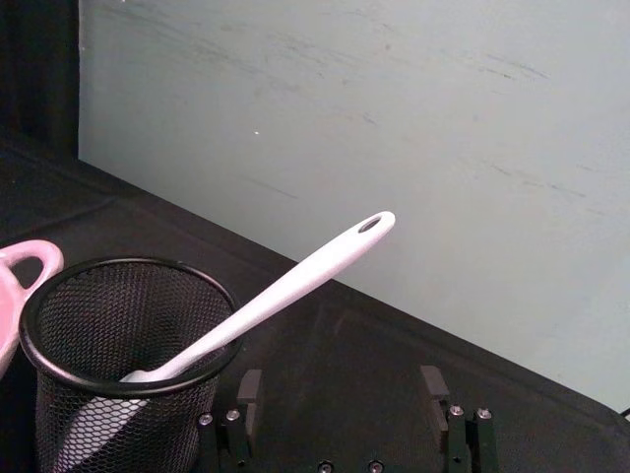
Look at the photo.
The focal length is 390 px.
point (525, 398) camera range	35.9 centimeters
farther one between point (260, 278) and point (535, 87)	point (535, 87)
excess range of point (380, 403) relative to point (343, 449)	4.3 centimeters
